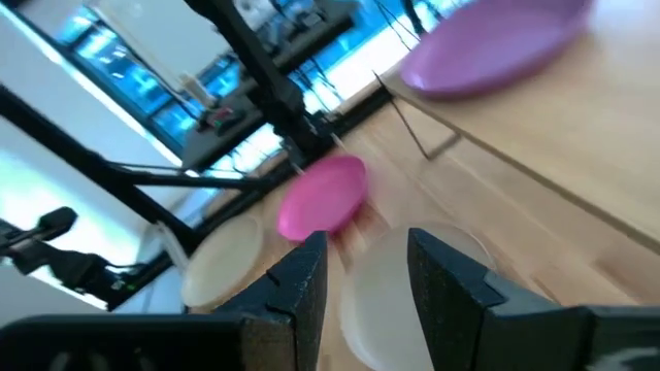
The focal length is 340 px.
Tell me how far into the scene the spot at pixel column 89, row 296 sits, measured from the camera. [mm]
I'd estimate 805 millimetres.
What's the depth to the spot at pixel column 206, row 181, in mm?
Looks like 726 millimetres.
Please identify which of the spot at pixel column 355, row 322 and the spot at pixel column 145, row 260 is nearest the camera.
Should be the spot at pixel column 355, row 322.
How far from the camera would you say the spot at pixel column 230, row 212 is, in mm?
787 millimetres.
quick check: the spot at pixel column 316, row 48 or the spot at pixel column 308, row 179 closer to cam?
Closer: the spot at pixel column 308, row 179
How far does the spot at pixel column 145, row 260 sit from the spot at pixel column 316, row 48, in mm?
750 millimetres
